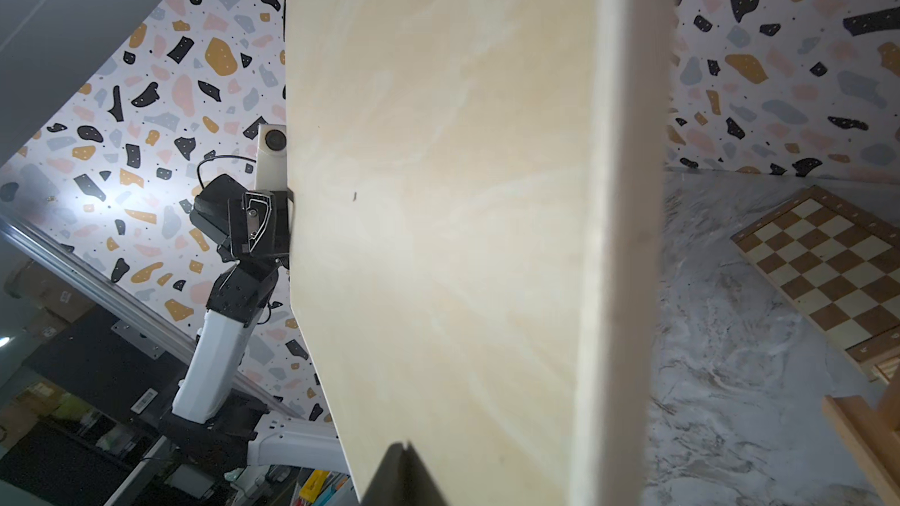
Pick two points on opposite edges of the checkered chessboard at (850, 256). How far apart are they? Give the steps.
Real span ~ 12.8 cm
Edges: (798, 310), (884, 223)
Span in pixels = sqrt((884 - 798)**2 + (310 - 223)**2) = 122 px
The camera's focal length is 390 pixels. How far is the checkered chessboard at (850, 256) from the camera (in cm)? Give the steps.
Depth = focal length * real span / span in pixels = 390 * 12.8 / 122 = 40.9 cm
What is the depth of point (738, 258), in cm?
56.6
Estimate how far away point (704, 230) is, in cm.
65.5
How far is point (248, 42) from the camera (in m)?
0.77
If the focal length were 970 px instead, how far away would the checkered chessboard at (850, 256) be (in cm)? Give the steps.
Depth = focal length * real span / span in pixels = 970 * 12.8 / 122 = 101.8 cm
